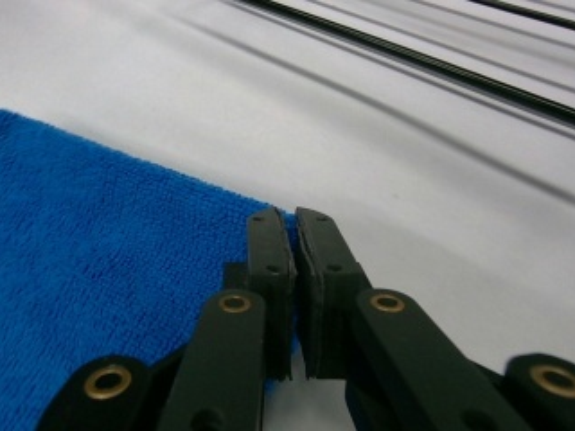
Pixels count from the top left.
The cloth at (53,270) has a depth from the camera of 12.1 cm.
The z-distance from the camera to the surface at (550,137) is 13.5 cm.
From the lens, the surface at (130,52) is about 18.9 cm away.
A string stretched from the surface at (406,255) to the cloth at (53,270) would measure 11.3 cm.
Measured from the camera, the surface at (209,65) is 17.6 cm away.
